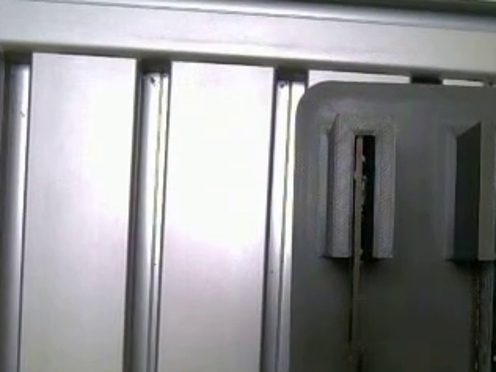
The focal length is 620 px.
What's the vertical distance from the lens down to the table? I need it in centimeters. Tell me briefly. The camera is at 17.8cm.
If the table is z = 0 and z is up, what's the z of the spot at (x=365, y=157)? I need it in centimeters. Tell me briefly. It's 2.7cm up.
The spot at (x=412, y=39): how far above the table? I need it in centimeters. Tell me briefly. Its height is 0.0cm.
